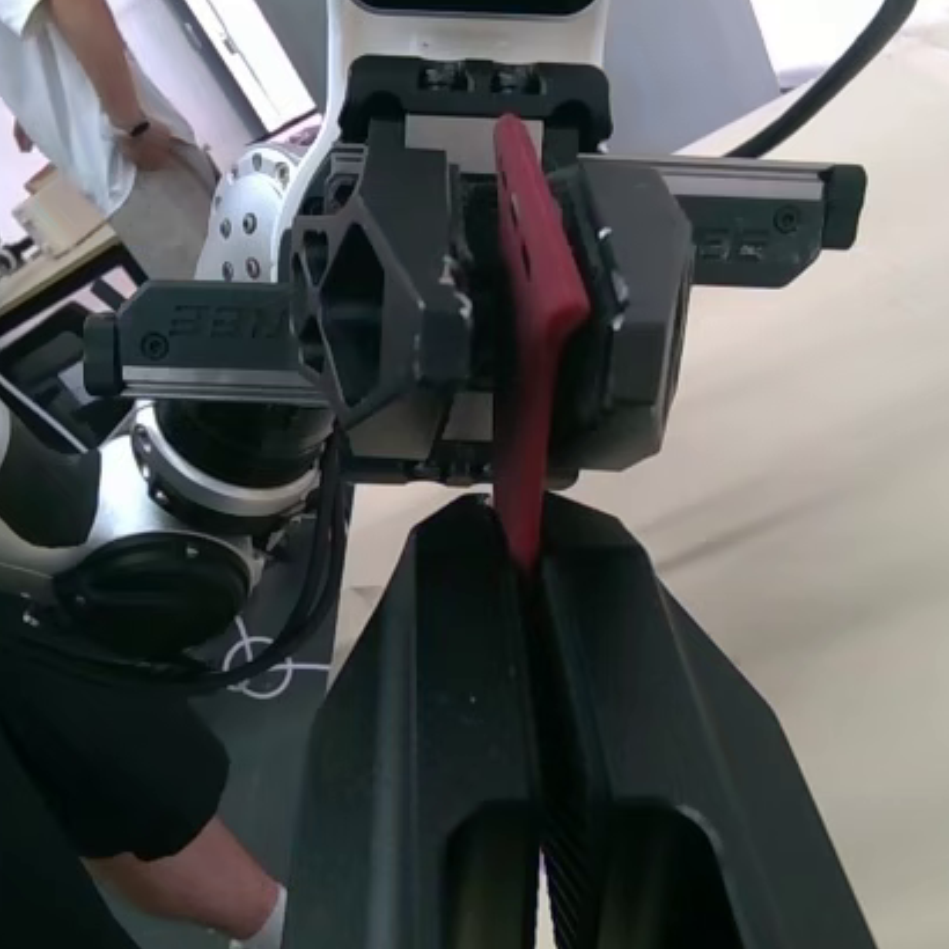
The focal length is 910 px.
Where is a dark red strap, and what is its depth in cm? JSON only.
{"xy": [552, 302], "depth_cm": 7.0}
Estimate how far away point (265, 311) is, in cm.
13.7
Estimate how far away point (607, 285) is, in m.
0.07
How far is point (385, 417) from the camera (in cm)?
7.8
